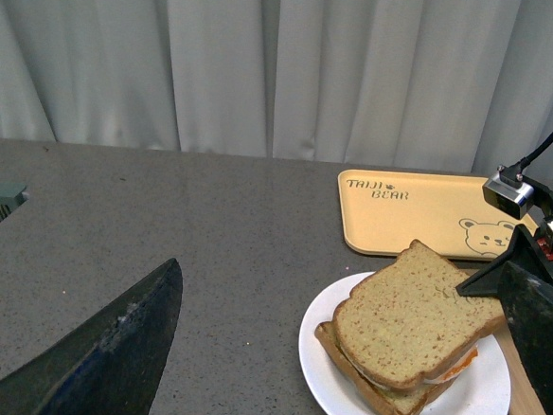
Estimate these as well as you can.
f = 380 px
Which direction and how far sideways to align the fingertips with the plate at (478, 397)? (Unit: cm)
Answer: Close to 15.0 centimetres right.
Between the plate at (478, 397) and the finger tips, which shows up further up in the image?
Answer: The finger tips are further up in the image.
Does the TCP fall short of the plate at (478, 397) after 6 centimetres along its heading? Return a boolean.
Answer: True
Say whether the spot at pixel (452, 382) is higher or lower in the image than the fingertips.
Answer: The spot at pixel (452, 382) is lower in the image.
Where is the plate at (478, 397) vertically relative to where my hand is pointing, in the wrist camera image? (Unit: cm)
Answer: Offset is 25.1 centimetres down.
